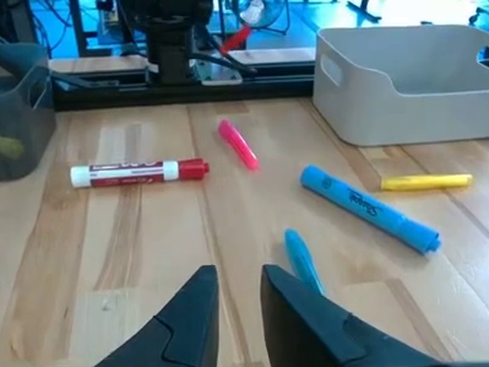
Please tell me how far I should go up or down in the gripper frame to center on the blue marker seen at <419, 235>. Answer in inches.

down: 2.3

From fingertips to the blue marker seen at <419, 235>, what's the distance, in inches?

9.0

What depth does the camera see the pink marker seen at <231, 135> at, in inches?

16.2

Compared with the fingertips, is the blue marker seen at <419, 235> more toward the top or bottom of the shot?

top

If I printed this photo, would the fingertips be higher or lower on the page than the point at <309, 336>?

higher

